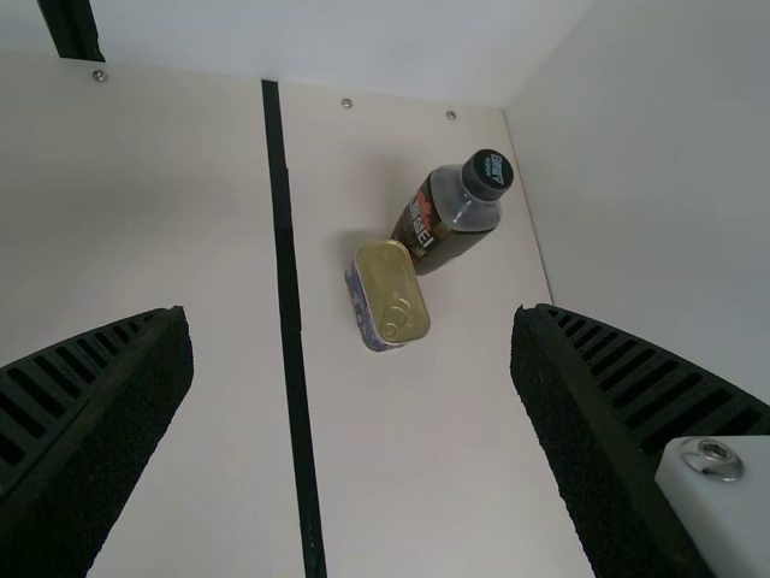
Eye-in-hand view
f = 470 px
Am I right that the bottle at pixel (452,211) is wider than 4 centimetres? Yes.
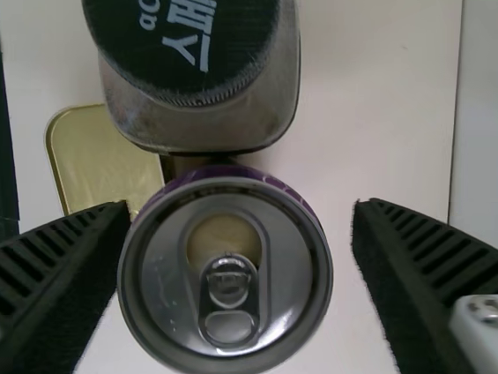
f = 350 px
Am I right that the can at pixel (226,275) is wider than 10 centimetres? No.
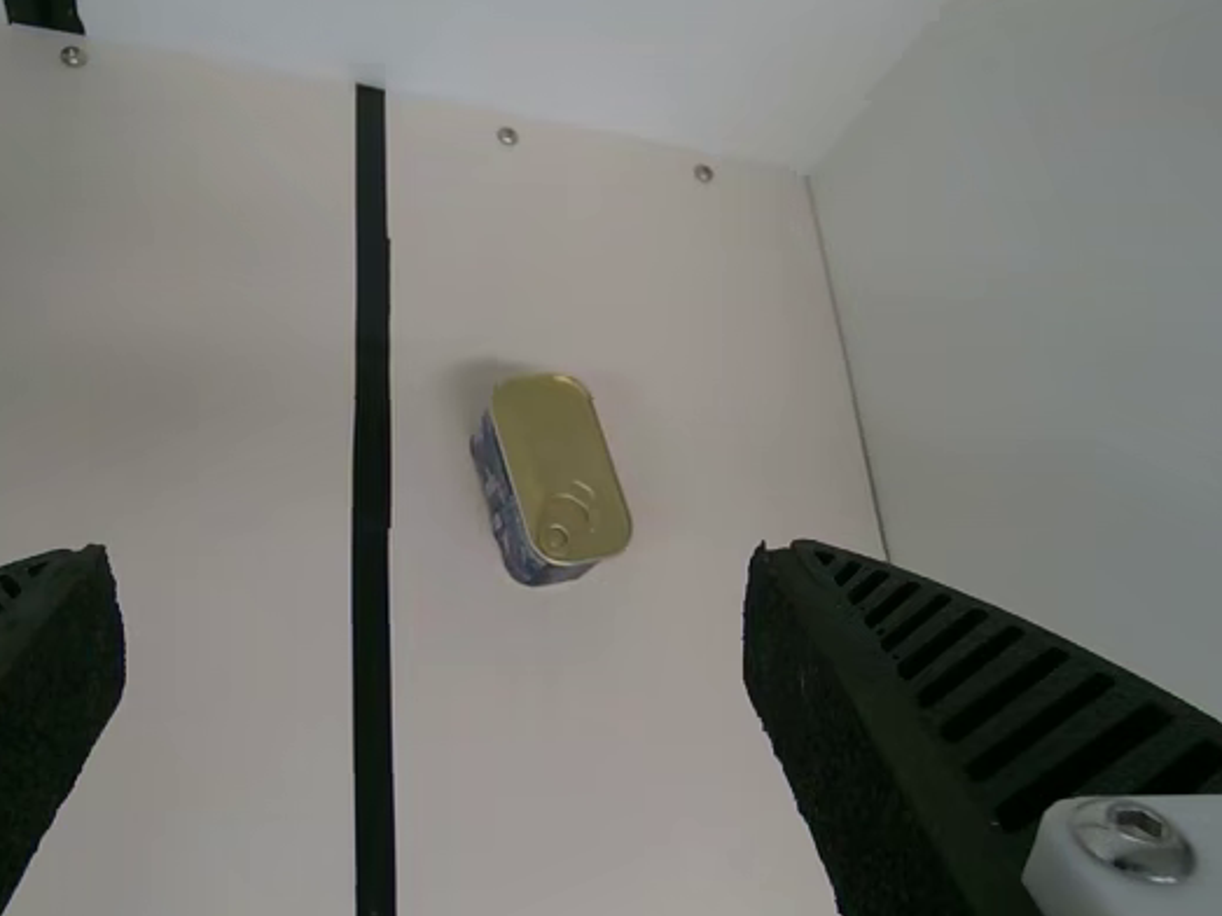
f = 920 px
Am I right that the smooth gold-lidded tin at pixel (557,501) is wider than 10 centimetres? No.
